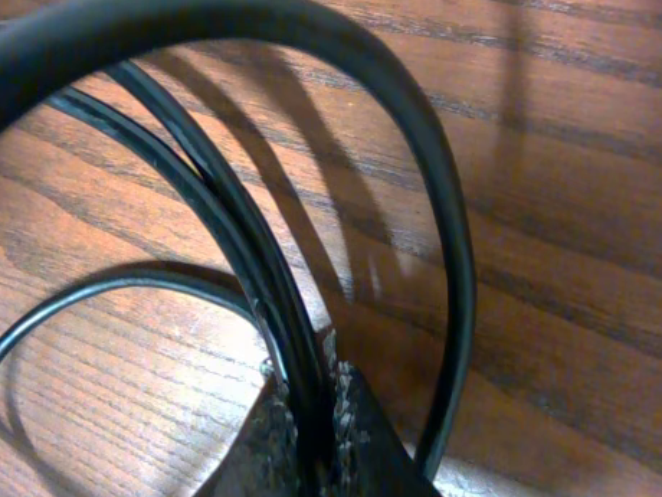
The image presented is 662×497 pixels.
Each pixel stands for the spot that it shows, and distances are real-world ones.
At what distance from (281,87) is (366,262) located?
4.0 centimetres

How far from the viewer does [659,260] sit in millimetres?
78

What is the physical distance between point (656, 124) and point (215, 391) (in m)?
0.100

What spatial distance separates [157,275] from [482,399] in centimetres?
7.3

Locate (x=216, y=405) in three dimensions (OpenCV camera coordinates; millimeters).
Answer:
(-27, 36, 107)

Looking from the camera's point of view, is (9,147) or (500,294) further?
(9,147)

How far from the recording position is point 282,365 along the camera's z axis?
0.089 meters

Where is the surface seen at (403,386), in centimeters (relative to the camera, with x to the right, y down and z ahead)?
(1.4, 2.7, 9.3)

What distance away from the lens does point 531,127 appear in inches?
3.24

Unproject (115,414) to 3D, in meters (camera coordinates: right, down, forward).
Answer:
(-0.055, 0.042, 0.117)

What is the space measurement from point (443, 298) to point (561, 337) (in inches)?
0.83

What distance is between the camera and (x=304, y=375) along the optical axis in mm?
88

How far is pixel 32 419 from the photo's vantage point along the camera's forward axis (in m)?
0.127

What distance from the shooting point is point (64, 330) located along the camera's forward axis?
0.393ft

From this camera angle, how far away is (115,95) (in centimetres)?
10.4

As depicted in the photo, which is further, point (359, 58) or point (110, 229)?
point (110, 229)

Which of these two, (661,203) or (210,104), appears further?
(210,104)

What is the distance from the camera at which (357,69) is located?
0.087 m

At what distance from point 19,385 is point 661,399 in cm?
15.1

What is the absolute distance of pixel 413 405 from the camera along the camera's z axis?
92mm

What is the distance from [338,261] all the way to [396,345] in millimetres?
20
